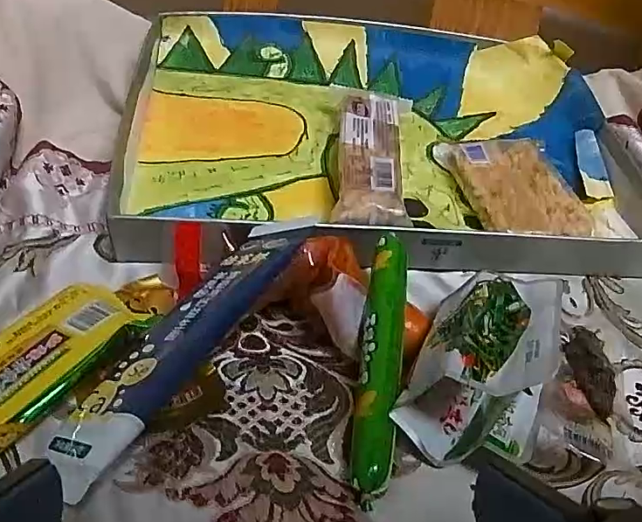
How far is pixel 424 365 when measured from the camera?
0.876ft

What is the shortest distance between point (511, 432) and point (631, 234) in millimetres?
227

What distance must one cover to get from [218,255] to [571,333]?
19.4 cm

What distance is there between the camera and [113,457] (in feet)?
0.690

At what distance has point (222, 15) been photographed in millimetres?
504

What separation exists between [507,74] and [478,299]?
0.327 metres

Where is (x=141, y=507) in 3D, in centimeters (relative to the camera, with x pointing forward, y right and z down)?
(21.6, -6.4, 8.9)

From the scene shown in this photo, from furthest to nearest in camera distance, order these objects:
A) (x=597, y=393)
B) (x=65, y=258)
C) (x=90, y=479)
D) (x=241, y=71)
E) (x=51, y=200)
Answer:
(x=241, y=71), (x=51, y=200), (x=65, y=258), (x=597, y=393), (x=90, y=479)

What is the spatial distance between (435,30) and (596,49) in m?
0.228

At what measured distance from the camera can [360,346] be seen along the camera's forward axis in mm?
297

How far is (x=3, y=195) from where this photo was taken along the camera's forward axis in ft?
1.192

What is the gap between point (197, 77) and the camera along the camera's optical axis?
48.8cm

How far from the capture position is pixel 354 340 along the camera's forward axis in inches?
11.68

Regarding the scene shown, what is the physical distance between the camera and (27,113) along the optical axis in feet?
1.389

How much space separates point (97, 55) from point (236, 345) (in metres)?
0.291

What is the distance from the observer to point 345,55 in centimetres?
52.2

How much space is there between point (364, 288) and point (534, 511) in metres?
0.198

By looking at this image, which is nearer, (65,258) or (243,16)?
(65,258)

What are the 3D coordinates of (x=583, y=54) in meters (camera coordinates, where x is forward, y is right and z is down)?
(0.632, 0.282, -0.223)

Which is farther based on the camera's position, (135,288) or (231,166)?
(231,166)

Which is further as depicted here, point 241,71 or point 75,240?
point 241,71

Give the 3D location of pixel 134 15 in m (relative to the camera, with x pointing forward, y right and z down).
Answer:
(0.491, -0.150, -0.204)

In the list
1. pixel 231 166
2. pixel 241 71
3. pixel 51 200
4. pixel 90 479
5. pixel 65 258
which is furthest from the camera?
pixel 241 71
